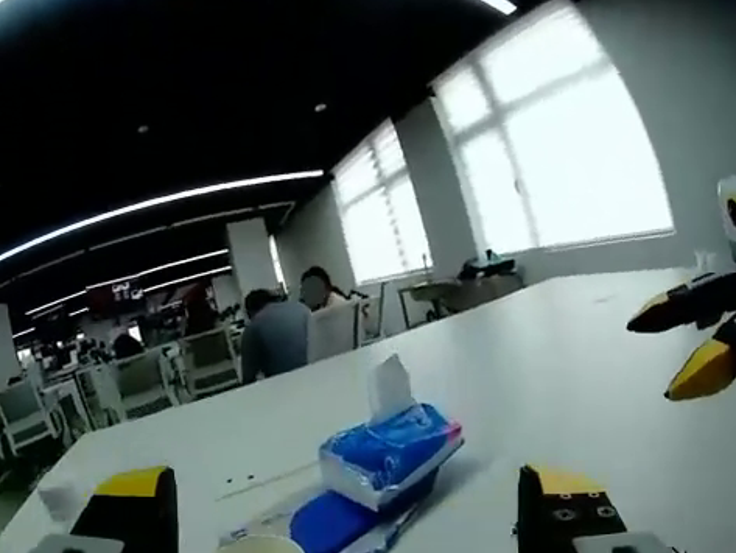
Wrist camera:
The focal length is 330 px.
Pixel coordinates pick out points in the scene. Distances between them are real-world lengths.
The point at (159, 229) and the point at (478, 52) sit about 5.06 m from each other.
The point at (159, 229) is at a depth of 4.61 m.
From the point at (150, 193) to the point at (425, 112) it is 3.42 m.
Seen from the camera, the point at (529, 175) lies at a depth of 2.22 m.
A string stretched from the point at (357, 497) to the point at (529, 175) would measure 2.53 m.
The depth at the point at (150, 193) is 3.50 m.
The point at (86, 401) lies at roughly 2.34 m from the camera.
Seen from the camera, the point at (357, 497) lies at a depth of 0.27 m.
